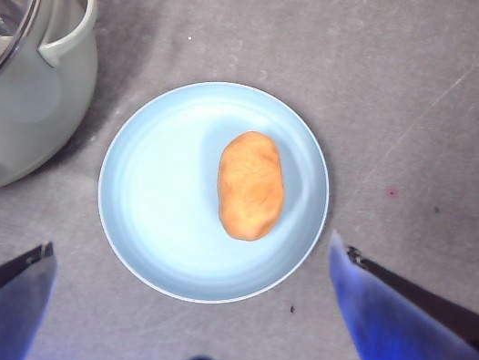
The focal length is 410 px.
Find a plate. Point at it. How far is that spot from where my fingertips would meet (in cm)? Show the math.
Where the fingertips would meet: pixel (194, 253), depth ≈ 13.4 cm
Plate: pixel (159, 193), depth ≈ 38.1 cm
Ahead = object depth - fingertip depth = 38.1 - 13.4 = 24.7 cm
Right of the fingertips ≈ -3.2 cm
Down from the fingertips ≈ -0.7 cm
Distance = √(ahead² + right² + down²) = √(24.7² + (-3.2)² + (-0.7)²) = 24.9 cm
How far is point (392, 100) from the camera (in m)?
0.386
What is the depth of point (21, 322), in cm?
8.6
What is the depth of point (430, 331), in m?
0.068
